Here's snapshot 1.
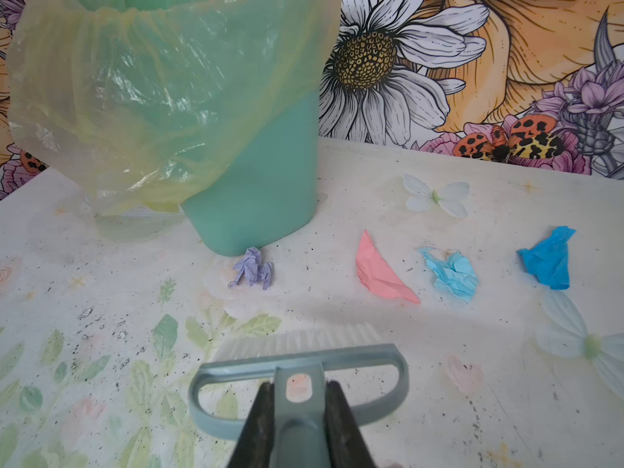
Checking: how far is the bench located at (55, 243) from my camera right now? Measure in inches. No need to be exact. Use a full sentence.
From the lens, the bench located at (55, 243) is about 16 inches away.
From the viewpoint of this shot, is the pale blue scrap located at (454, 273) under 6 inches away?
no
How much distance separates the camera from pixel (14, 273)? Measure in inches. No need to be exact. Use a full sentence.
From where the picture was taken, pixel (14, 273) is about 15 inches away.
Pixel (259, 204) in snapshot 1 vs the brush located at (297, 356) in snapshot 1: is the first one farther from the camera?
yes
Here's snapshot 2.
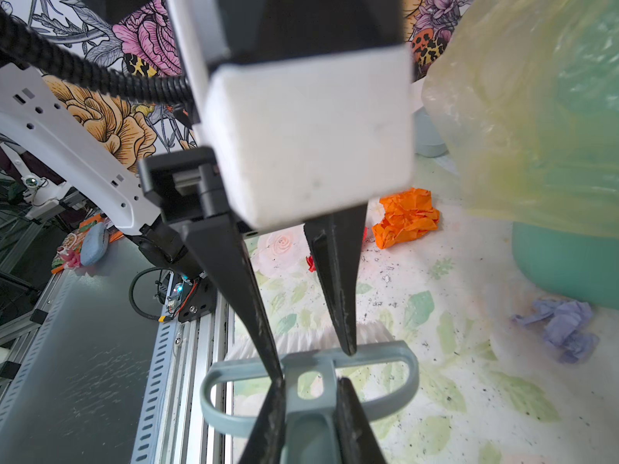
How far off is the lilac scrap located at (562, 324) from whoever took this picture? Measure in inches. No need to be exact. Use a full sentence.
The image puts the lilac scrap located at (562, 324) at a depth of 9 inches.
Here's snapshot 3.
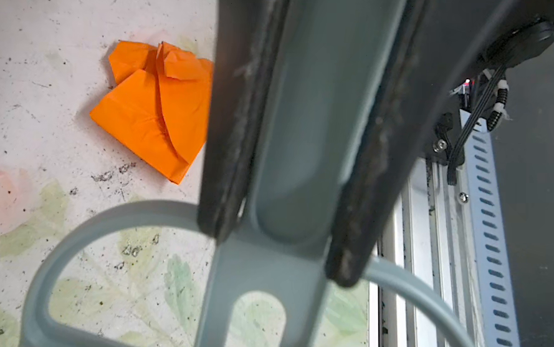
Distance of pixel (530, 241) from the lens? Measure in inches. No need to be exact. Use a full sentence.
Along the camera's viewing axis, pixel (530, 241) is 18 inches out.
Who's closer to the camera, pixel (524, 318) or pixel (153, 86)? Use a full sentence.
Between pixel (524, 318) and pixel (153, 86), the one that comes first in depth is pixel (153, 86).
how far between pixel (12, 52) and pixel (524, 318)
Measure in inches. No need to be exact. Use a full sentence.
Between pixel (12, 52) and pixel (524, 318), the distance is 19 inches.
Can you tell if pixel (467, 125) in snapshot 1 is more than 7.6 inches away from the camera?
yes
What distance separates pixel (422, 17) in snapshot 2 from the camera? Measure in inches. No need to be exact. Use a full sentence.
The camera depth at pixel (422, 17) in snapshot 2 is 23 inches.
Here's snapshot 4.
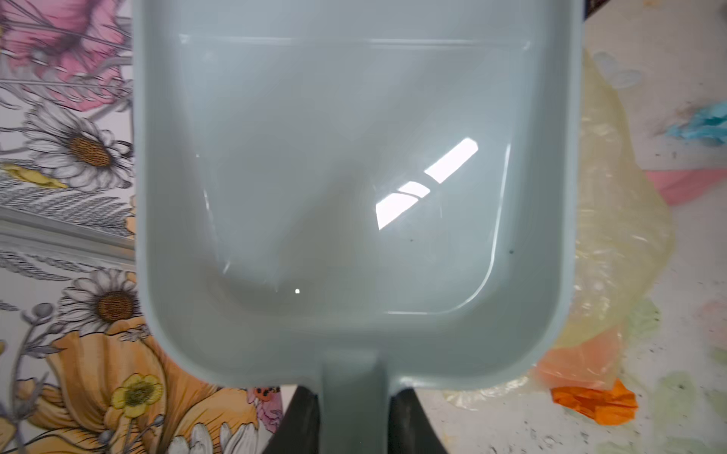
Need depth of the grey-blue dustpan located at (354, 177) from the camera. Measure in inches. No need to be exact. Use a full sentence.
The estimated depth of the grey-blue dustpan located at (354, 177) from the camera is 3 inches.
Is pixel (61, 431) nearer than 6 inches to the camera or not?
no
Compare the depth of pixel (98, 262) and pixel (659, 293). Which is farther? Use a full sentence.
Checking pixel (98, 262) against pixel (659, 293), the farther from the camera turns out to be pixel (98, 262).
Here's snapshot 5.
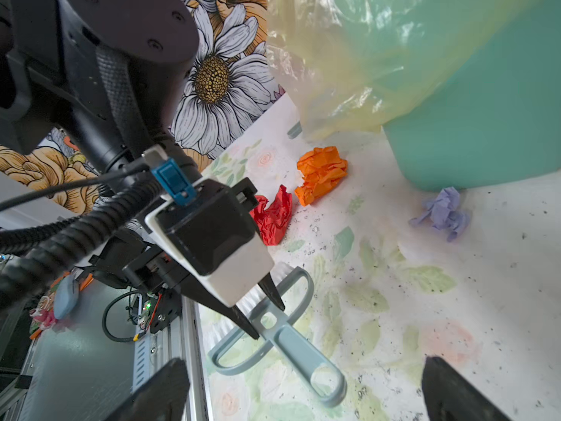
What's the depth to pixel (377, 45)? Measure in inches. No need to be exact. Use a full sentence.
In this image, the depth of pixel (377, 45) is roughly 5 inches.
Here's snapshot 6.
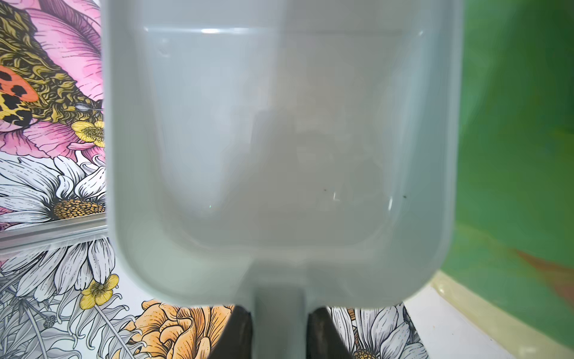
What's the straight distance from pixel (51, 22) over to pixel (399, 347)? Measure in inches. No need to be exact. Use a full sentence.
As the crow flies, pixel (51, 22) to pixel (399, 347) is 31 inches.
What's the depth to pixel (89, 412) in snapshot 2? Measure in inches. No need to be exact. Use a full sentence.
Measured from the camera, pixel (89, 412) in snapshot 2 is 16 inches away.
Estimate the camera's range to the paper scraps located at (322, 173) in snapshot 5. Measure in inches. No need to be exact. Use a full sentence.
The paper scraps located at (322, 173) in snapshot 5 lies at roughly 16 inches from the camera.
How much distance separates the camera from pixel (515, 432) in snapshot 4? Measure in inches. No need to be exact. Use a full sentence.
The camera sees pixel (515, 432) in snapshot 4 at a depth of 13 inches.
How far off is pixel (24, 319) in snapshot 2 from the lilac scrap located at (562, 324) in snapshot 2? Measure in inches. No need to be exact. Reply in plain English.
Straight-line distance, the lilac scrap located at (562, 324) in snapshot 2 to pixel (24, 319) in snapshot 2: 39 inches.
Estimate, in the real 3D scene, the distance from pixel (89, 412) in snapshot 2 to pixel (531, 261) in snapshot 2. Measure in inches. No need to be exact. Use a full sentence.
Taking depth into account, pixel (89, 412) in snapshot 2 and pixel (531, 261) in snapshot 2 are 25 inches apart.
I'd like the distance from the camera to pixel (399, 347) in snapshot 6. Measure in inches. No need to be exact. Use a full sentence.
Pixel (399, 347) in snapshot 6 sits 19 inches from the camera.
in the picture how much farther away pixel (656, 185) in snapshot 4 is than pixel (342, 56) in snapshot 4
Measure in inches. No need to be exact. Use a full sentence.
Along the optical axis, pixel (656, 185) in snapshot 4 is offset behind pixel (342, 56) in snapshot 4 by 10 inches.
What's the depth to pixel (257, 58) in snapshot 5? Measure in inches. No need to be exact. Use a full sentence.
The camera sees pixel (257, 58) in snapshot 5 at a depth of 27 inches.
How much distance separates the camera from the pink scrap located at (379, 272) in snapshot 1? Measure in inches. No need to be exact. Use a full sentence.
From the lens, the pink scrap located at (379, 272) in snapshot 1 is about 14 inches away.
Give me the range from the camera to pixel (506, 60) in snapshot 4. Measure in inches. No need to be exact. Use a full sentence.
From the lens, pixel (506, 60) in snapshot 4 is about 3 inches away.
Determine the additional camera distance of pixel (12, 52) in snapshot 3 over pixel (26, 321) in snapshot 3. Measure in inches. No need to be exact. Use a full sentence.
Along the depth axis, pixel (12, 52) in snapshot 3 lies beyond pixel (26, 321) in snapshot 3 by 7 inches.
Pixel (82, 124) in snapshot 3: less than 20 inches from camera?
yes
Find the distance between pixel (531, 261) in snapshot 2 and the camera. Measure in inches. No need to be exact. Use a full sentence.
The range from the camera to pixel (531, 261) in snapshot 2 is 10 inches.
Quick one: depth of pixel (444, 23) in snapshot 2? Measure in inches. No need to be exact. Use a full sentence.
The range from the camera to pixel (444, 23) in snapshot 2 is 24 inches.
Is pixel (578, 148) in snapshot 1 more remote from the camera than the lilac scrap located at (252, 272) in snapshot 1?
yes
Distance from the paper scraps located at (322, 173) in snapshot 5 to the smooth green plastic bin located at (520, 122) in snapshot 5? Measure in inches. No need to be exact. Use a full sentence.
The smooth green plastic bin located at (520, 122) in snapshot 5 and the paper scraps located at (322, 173) in snapshot 5 are 10 inches apart.
